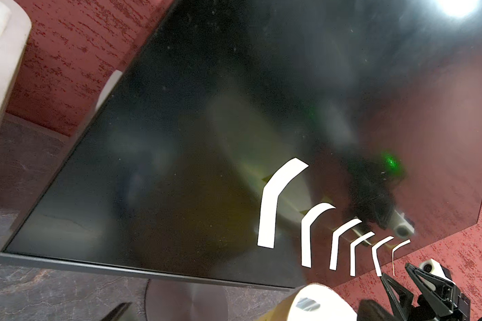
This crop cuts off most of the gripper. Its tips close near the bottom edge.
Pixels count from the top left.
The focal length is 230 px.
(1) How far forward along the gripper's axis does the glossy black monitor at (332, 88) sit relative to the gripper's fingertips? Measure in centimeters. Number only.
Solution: 7.8
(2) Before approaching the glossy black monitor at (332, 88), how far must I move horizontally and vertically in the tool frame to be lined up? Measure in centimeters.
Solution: right: 4.9, up: 7.3
